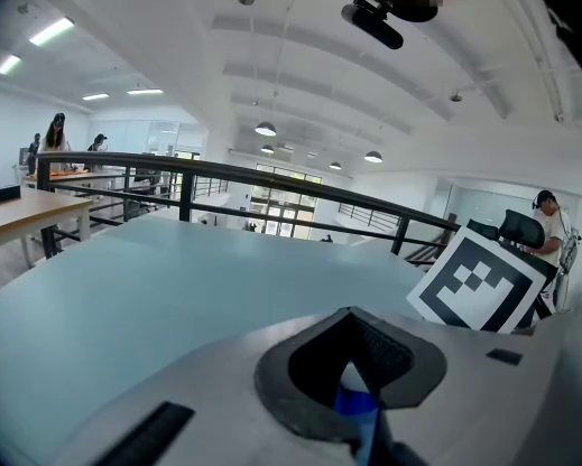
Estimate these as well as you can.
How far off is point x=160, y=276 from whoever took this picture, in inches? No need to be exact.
About 12 inches
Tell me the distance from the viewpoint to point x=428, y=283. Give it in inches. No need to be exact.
About 4 inches
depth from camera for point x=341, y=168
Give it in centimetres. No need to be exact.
About 669 centimetres
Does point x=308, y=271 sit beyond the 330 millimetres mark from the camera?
Yes
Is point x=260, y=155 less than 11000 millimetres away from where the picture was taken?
Yes
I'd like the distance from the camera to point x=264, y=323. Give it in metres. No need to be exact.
About 0.27 metres
